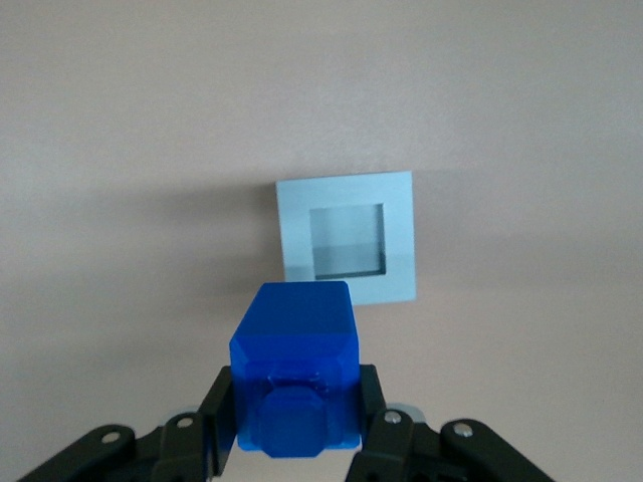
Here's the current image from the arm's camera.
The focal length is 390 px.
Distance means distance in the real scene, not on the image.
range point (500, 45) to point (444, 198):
13cm.
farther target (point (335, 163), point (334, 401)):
Point (335, 163).
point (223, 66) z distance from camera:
31cm.
